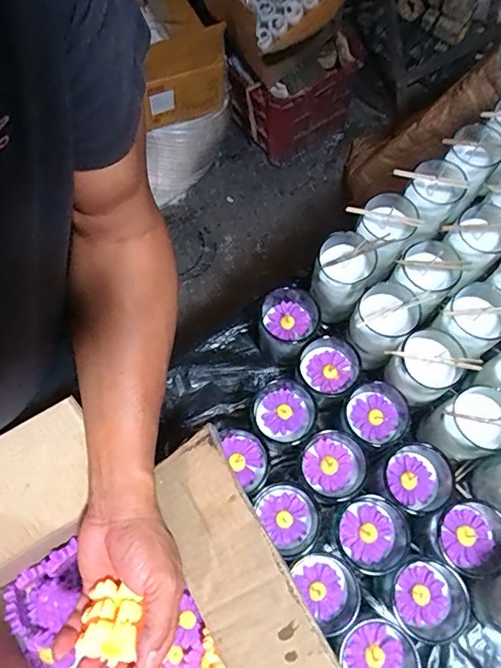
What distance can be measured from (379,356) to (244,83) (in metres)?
1.120

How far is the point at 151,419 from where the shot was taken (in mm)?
401

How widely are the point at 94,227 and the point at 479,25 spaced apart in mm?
1810

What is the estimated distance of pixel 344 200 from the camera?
1.487 m

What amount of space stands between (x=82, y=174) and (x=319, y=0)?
1.120 m

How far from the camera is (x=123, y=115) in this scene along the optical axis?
29.3 cm

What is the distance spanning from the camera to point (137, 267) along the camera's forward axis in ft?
1.251

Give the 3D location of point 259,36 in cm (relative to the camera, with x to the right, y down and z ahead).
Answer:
(2.3, -72.7, 114.0)

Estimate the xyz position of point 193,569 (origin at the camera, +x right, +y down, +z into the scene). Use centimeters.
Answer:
(-4.9, 20.3, 40.3)

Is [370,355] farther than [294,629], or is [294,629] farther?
[370,355]

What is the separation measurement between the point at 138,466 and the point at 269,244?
1.195 meters

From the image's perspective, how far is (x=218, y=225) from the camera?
59.79 inches

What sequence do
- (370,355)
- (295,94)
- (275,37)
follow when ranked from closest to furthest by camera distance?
(370,355), (275,37), (295,94)

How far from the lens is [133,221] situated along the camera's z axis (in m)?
0.367

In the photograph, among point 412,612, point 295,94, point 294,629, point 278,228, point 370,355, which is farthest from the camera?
point 278,228

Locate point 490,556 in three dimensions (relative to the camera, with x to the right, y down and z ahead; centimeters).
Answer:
(24.2, 22.4, 47.1)

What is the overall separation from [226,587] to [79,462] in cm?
17.1

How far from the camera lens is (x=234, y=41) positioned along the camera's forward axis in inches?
49.07

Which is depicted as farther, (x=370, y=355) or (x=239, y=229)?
(x=239, y=229)

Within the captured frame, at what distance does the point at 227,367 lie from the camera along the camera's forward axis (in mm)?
609

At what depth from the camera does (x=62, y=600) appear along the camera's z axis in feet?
1.588

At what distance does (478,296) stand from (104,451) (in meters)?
0.424

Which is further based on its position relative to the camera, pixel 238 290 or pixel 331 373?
pixel 238 290
